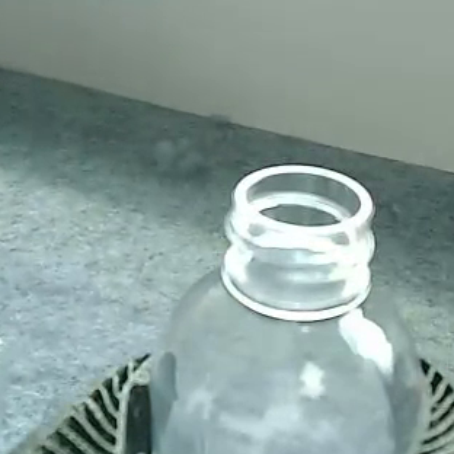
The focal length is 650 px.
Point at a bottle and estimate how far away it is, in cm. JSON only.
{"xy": [288, 384], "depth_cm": 9.4}
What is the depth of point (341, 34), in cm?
45.2
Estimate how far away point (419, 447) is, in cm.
9.5
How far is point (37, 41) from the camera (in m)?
0.569
